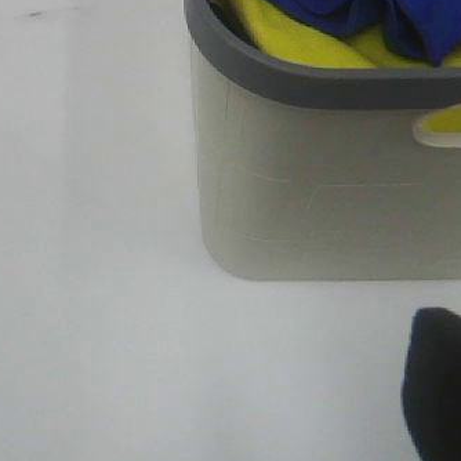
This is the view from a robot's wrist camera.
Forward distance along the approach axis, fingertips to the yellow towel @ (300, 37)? 29.8 centimetres.
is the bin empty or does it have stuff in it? it has stuff in it
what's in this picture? a beige plastic bin with a dark grey rim, holding yellow and blue cloth, sits on a white surface, with part of a black object at the right edge.
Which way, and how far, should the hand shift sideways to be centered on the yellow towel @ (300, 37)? Right 10.1 centimetres.
